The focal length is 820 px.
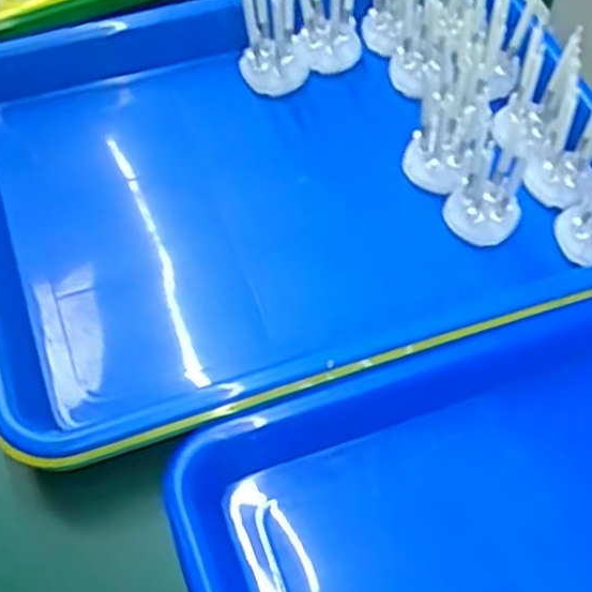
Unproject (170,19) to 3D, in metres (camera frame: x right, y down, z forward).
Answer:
(-0.069, -0.154, 0.482)

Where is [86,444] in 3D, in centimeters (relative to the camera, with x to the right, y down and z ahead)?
(-8.4, 6.1, 33.3)

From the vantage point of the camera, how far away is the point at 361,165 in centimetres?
48.6

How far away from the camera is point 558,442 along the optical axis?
1.225 ft

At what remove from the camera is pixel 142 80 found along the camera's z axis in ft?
1.599

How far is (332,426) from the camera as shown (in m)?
0.357

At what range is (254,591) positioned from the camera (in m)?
0.330

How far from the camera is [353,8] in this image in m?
0.481

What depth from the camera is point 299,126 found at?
1.590 ft

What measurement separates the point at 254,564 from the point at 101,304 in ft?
0.466

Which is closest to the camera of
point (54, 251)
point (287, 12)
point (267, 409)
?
point (267, 409)

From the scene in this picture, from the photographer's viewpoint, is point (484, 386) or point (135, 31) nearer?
point (484, 386)

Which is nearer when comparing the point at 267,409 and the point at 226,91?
the point at 267,409

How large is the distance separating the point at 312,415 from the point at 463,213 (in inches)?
5.38

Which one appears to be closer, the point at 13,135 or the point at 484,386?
the point at 484,386

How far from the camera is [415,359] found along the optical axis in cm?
36.0

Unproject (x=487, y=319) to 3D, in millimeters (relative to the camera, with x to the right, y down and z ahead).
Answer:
(88, 11, 367)

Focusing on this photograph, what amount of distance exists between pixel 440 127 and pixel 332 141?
0.266ft

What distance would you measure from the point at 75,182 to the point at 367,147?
16.7 centimetres

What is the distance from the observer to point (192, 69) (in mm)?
494

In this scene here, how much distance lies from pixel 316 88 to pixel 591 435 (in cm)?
25.2

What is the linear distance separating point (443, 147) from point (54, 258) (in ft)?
0.669

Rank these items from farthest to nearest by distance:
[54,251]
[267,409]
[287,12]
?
1. [287,12]
2. [54,251]
3. [267,409]
